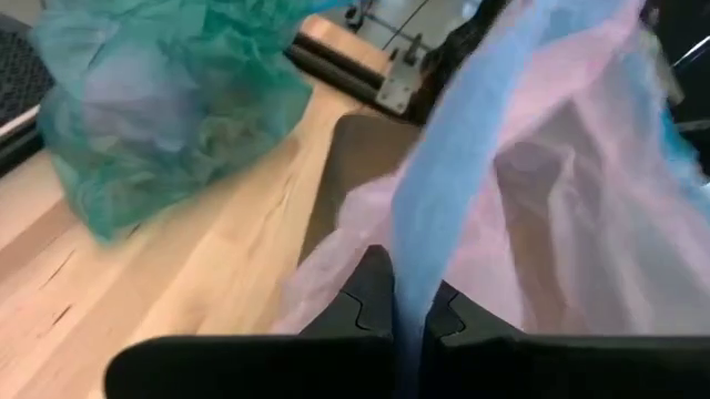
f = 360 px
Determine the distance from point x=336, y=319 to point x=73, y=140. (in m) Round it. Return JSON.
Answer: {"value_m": 0.35}
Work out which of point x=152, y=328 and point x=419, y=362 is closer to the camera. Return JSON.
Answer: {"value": "point x=419, y=362"}
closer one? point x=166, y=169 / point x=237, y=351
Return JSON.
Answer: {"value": "point x=237, y=351"}
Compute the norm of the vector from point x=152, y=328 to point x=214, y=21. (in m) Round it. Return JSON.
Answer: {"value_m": 0.28}
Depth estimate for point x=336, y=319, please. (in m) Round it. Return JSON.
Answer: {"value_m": 0.06}
